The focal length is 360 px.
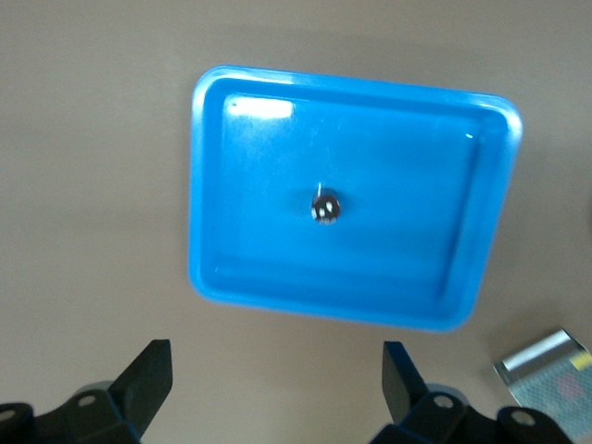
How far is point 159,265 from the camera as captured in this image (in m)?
0.454

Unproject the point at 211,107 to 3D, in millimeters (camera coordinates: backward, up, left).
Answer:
(-382, 122, 89)

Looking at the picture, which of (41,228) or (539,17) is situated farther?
(41,228)

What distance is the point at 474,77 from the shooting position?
371mm

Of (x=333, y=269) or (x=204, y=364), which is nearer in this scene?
(x=333, y=269)

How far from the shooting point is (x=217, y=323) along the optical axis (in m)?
0.471

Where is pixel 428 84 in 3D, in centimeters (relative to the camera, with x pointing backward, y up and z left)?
(-37.6, 14.4, -13.9)

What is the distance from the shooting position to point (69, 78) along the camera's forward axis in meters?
0.399

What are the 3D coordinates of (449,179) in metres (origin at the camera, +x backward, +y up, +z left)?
(-0.401, 0.048, -0.173)

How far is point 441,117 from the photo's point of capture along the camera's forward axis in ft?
1.256

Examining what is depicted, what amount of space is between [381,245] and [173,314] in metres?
0.283

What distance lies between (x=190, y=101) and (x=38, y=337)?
0.394 metres

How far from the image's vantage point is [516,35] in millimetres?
358

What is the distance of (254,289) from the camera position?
1.429ft

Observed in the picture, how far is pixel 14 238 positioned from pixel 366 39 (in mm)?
488

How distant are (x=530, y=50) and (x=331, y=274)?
0.318 m

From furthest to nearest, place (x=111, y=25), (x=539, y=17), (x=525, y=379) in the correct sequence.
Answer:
(x=525, y=379) → (x=111, y=25) → (x=539, y=17)

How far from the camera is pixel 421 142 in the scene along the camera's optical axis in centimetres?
39.2

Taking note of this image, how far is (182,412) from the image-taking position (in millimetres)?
516

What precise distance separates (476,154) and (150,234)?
1.283 ft

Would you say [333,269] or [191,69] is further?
[333,269]

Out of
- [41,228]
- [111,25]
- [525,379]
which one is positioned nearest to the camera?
[111,25]

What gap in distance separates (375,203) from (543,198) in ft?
0.616
